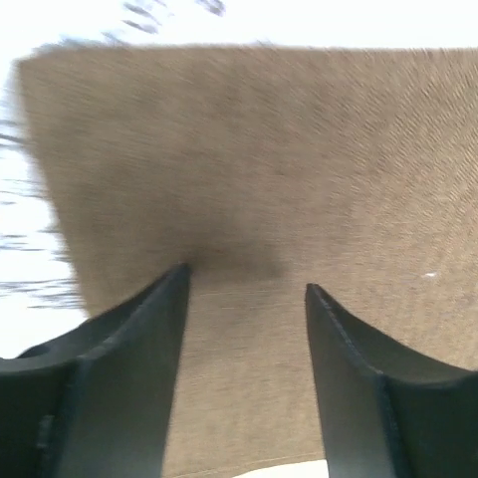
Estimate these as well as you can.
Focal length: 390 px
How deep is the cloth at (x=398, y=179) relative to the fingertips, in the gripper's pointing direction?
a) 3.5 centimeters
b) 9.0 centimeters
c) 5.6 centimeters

a)

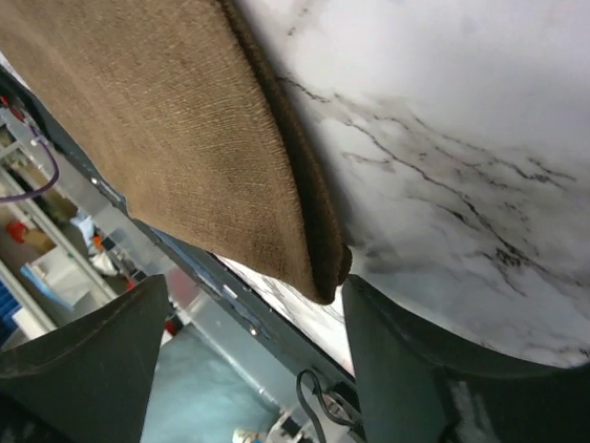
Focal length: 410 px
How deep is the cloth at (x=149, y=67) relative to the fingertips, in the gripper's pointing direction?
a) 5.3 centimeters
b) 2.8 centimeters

a)

